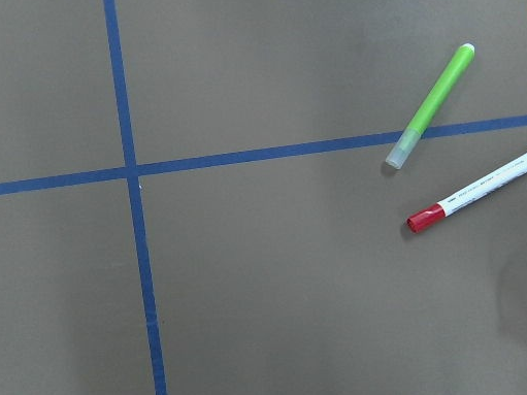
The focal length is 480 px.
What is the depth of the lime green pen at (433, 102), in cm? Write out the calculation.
Physical span ≈ 13.5 cm
Opposite edges: (392, 165), (471, 44)
Apparent span = √((471 − 392)² + (165 − 44)²) = 145 px
Distance from the camera = focal length × physical span ÷ apparent span = 480 × 13.5 ÷ 145 = 44.7 cm
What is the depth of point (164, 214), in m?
0.432
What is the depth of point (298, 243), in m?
0.437
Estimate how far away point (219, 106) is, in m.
0.437
